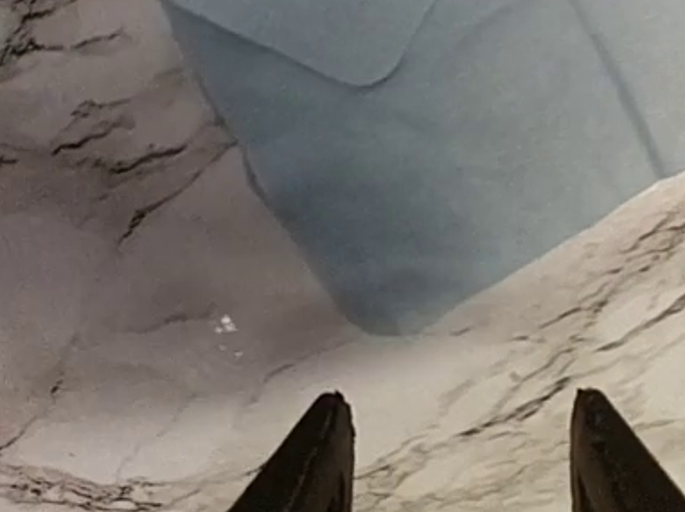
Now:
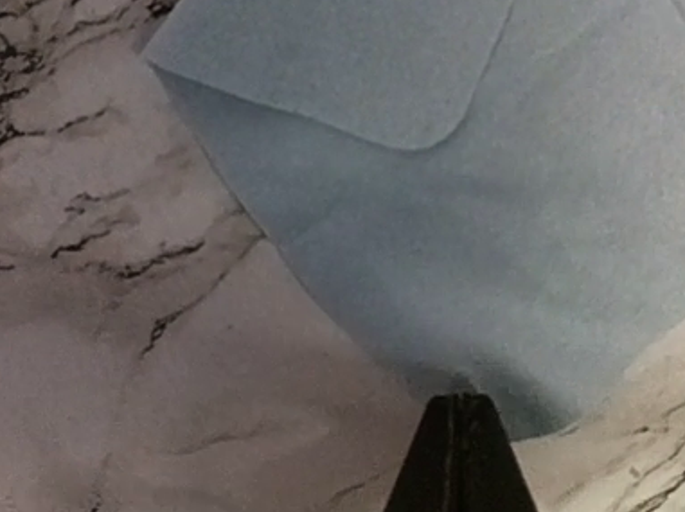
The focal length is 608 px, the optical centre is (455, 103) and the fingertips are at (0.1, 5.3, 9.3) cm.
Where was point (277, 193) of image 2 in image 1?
[249, 110]
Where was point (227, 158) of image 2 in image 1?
[213, 80]
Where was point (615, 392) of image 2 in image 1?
[498, 300]
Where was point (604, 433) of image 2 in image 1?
[489, 337]
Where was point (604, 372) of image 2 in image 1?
[489, 282]
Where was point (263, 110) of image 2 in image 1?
[246, 44]
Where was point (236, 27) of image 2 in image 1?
out of view
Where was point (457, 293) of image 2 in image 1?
[378, 201]
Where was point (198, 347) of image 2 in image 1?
[169, 235]
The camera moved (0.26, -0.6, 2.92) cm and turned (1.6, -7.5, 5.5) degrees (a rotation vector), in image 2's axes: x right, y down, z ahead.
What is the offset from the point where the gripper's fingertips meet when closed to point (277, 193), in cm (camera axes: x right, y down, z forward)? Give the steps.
Match in image 1: (249, 110)
Lens distortion: small
Corrected for the turn = (249, 110) rotated by (-1.6, 7.5, -5.5) degrees = (336, 142)
Parallax in x = 336 - 277 = 59 px
Pixels from centre = 336 - 455 = -119 px
Depth = (focal length * move right - pixels from centre * move ahead) / parallax = (608 * 0.26 - (-119) * 2.92) / 59 = (158.08 - (-347.48)) / 59 = 505.56 / 59 = 8.6 cm
Right of the camera = (x - centre x) * depth / focal length = (277 - 455) * 8.6 / 608 = -2.5 cm
Down from the camera = (y - centre y) * depth / focal length = (193 - 103) * 8.6 / 608 = 1.3 cm
From the fingertips = (right, down, depth) - fingertips = (-2.5, 1.3, 8.6) - (0.1, 5.3, 9.3) = (-2.6, -4.0, -0.7) cm
If I closed now, would that point be between the fingertips? no
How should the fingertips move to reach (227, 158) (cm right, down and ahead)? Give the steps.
Match in image 1: (213, 80)
Lens distortion: large, but it mostly cancels out here
Corrected for the turn = (213, 80) rotated by (-1.6, 7.5, -5.5) degrees = (301, 116)
Parallax in x = 301 - 227 = 74 px
Pixels from centre = 301 - 455 = -154 px
Depth = (focal length * move right - pixels from centre * move ahead) / parallax = (608 * 0.26 - (-154) * 2.92) / 74 = (158.08 - (-449.68)) / 74 = 607.76 / 74 = 8.2 cm
Right of the camera = (x - centre x) * depth / focal length = (227 - 455) * 8.2 / 608 = -3.1 cm
Down from the camera = (y - centre y) * depth / focal length = (158 - 103) * 8.2 / 608 = 0.7 cm
From the fingertips = (right, down, depth) - fingertips = (-3.1, 0.7, 8.2) - (0.1, 5.3, 9.3) = (-3.2, -4.6, -1.1) cm
If I closed now, would that point be between the fingertips? no
